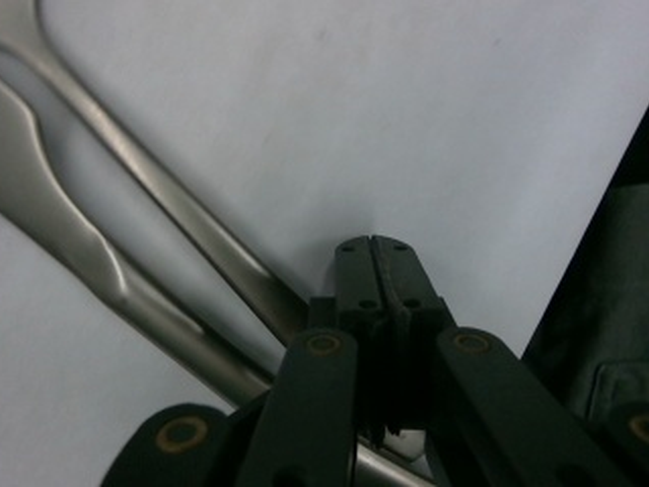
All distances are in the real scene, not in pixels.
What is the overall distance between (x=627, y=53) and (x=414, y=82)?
0.062 m

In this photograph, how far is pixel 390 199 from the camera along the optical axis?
0.347 ft

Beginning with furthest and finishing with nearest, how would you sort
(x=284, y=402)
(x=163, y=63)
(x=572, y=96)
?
(x=572, y=96)
(x=163, y=63)
(x=284, y=402)

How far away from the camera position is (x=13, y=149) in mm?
86

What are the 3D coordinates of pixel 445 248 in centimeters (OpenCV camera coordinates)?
(3.1, 0.1, 11.1)

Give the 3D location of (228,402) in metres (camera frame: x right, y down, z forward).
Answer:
(-0.020, 0.033, 0.093)

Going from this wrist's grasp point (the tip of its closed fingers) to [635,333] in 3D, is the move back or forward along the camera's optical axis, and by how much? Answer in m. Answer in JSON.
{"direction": "forward", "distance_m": 0.041}

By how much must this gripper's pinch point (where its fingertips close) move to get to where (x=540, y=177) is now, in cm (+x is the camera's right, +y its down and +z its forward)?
(4.5, -2.5, 0.1)

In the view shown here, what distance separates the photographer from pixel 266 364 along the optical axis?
3.73 inches

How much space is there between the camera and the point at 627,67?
0.115m

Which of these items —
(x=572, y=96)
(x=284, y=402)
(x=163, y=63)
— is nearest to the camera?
(x=284, y=402)

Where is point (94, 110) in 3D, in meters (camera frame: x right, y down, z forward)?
(-0.046, -0.026, 0.088)

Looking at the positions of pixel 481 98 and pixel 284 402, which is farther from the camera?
pixel 481 98

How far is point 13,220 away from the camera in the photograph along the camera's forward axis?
0.088 metres

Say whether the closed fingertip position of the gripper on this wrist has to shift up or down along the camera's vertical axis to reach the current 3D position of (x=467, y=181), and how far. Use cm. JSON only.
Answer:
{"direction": "up", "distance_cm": 2.3}

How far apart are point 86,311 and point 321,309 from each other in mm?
52

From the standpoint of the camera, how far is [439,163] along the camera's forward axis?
0.351ft

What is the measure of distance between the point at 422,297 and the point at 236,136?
0.052m

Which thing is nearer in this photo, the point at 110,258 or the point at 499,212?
the point at 110,258

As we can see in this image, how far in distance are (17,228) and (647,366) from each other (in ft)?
0.650

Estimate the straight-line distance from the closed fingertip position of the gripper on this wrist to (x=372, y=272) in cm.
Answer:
3.2

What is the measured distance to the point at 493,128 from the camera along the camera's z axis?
10.9 cm

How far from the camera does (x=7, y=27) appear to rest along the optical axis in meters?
0.083

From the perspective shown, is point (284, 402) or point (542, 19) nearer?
point (284, 402)

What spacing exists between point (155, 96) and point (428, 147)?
6.2 cm

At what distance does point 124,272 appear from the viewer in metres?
0.093
